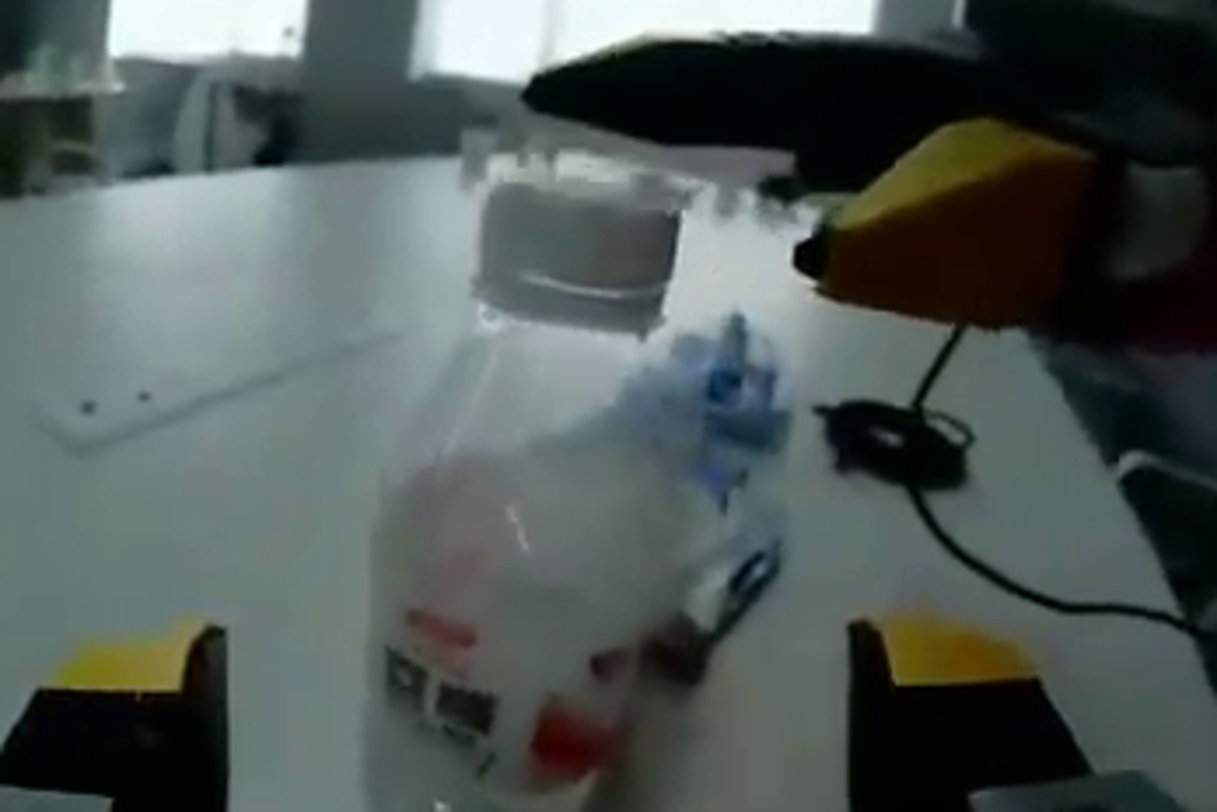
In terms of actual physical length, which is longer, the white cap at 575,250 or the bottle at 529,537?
The bottle

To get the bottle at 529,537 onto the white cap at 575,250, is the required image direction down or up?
Up

